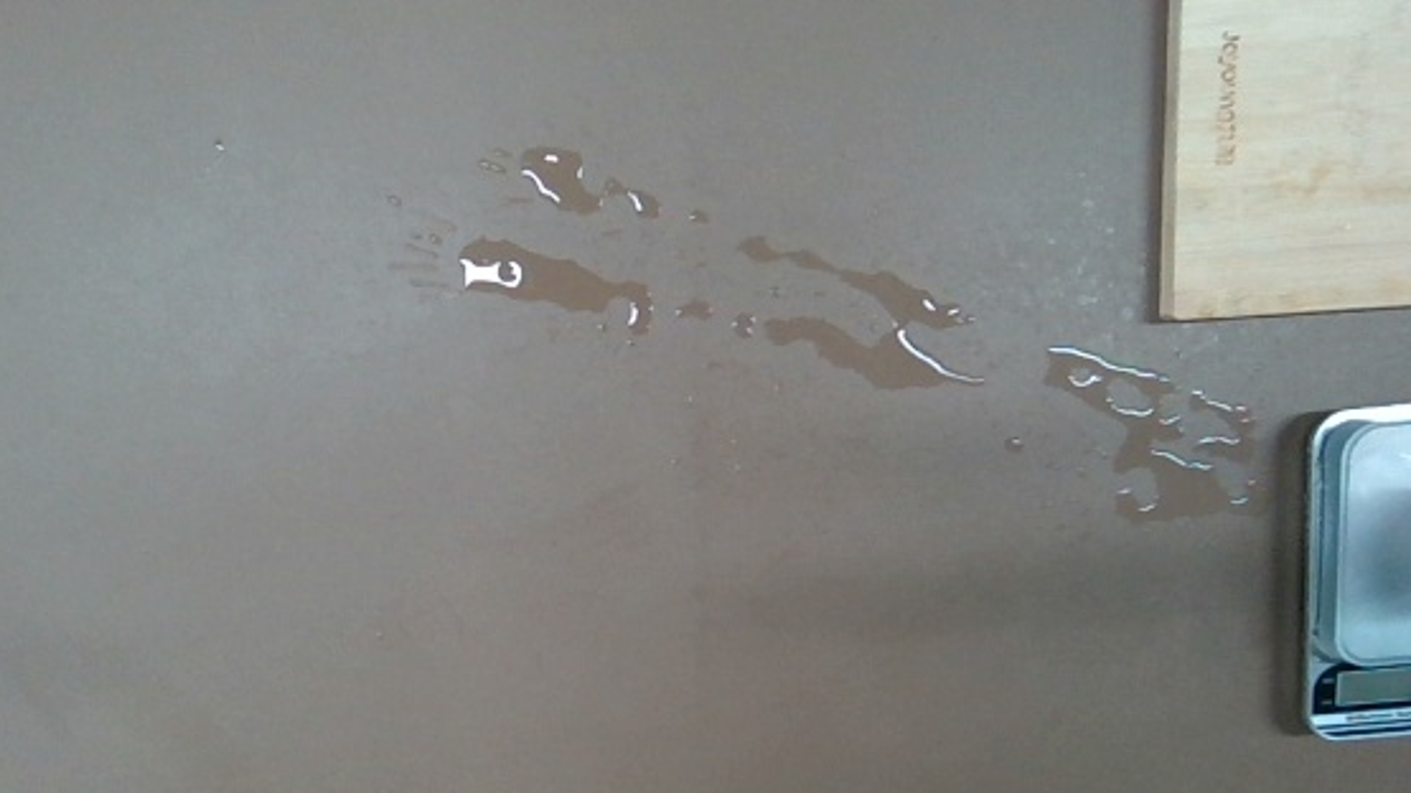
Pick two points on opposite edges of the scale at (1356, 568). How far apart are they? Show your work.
True size ≈ 20.1 cm
Edges: (1357, 410), (1357, 735)
Size in the image = 735 − 410 = 325 px
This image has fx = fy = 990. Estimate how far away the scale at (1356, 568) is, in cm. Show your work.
Depth = focal length × true size ÷ size in the image = 990 × 20.1 ÷ 325 = 61.2 cm
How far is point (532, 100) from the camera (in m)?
0.566
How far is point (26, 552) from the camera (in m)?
0.621
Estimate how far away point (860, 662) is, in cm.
62.1
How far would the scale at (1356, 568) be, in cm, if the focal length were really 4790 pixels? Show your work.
Depth = focal length × true size ÷ size in the image = 4790 × 20.1 ÷ 325 = 296.2 cm
